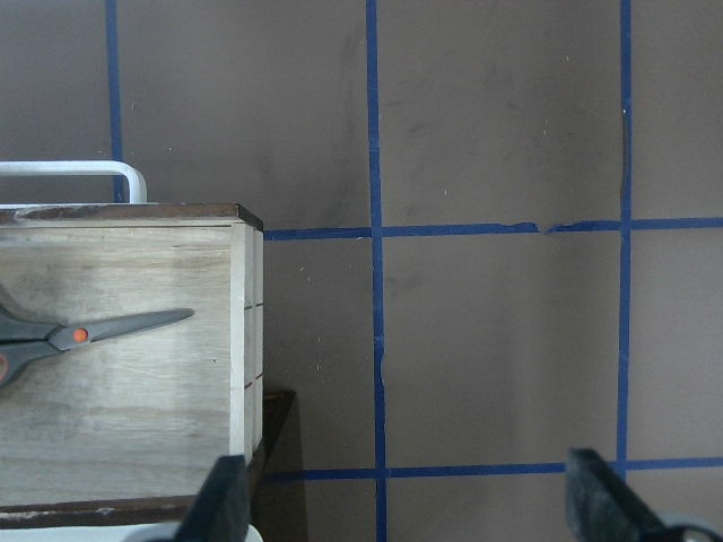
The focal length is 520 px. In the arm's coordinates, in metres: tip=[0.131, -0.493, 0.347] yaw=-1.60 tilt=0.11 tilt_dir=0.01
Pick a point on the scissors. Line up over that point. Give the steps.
Scissors: at (26, 341)
Where the gripper would land: (381, 334)
Error right in the image ≈ -0.263 m
Error up in the image ≈ 0.014 m
Image right, in the arm's axes = (cos(yaw), sin(yaw)) = (cos(-1.60), sin(-1.60)) = (-0.029, -1.000)
Image up, in the arm's axes = (-sin(yaw), cos(yaw)) = (1.000, -0.029)
Move = error right · image right + error up · image up = -0.263 · (-0.029, -1.000) + 0.014 · (1.000, -0.029) = (0.022, 0.263) m
Goal = tip + move = (0.131, -0.493) + (0.022, 0.263) = (0.153, -0.230) m
Length of the move = √(0.022² + 0.263²) = 0.264 m
Lined up before moving (within 0.02 m)? 0.264 ≥ 0.02, so no
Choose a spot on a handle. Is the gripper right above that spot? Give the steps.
Handle: at (66, 166)
Where the gripper would land: (381, 334)
Error right in the image ≈ -0.213 m
Error up in the image ≈ 0.135 m
Image right, in the arm's axes = (cos(yaw), sin(yaw)) = (cos(-1.60), sin(-1.60)) = (-0.029, -1.000)
Image up, in the arm's axes = (-sin(yaw), cos(yaw)) = (1.000, -0.029)
Move = error right · image right + error up · image up = -0.213 · (-0.029, -1.000) + 0.135 · (1.000, -0.029) = (0.141, 0.209) m
Goal = tip + move = (0.131, -0.493) + (0.141, 0.209) = (0.272, -0.284) m
Length of the move = √(0.141² + 0.209²) = 0.252 m
Lined up (within 0.02 m)? 0.252 ≥ 0.02, so no
